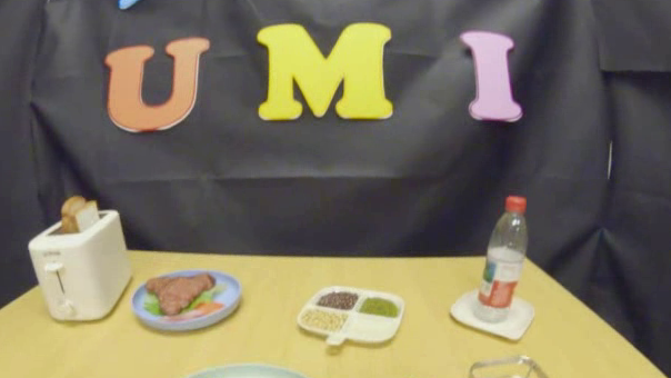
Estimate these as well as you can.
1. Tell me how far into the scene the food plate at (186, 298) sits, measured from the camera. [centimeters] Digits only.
54.1
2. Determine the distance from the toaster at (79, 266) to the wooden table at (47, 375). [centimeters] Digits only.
20.6
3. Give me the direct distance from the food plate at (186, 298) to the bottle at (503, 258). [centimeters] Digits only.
52.6
